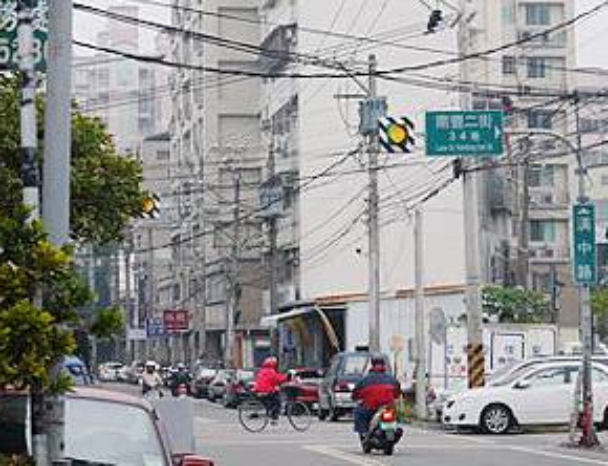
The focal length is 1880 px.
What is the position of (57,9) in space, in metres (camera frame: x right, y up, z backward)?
(-1.60, 1.45, -12.16)

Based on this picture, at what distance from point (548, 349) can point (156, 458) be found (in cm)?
3701

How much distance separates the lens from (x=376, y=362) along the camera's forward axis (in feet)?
105

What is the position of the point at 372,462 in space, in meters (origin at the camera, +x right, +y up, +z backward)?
(0.99, -3.34, -27.62)

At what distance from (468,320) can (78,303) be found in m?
30.0

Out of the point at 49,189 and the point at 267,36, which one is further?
the point at 267,36

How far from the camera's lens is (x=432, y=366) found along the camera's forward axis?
4995 cm

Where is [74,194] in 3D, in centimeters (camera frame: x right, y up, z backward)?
(-370, 63, -3030)

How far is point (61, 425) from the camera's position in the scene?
1147 centimetres

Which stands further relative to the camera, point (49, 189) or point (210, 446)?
point (210, 446)

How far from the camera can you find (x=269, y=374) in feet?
138

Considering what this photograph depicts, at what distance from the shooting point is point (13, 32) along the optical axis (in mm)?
17334

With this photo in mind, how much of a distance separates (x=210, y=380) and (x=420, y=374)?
20.8m

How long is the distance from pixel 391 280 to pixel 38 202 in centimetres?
5971

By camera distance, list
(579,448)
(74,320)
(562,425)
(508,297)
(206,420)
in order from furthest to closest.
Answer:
(508,297)
(206,420)
(562,425)
(579,448)
(74,320)

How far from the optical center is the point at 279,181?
71.9 metres

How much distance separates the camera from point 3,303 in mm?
10913

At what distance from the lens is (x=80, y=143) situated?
30977mm

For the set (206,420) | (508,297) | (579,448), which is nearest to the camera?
(579,448)

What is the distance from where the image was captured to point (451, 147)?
35904 mm

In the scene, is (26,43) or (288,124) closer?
(26,43)

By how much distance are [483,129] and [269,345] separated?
127 ft

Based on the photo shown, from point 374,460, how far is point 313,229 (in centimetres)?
4393
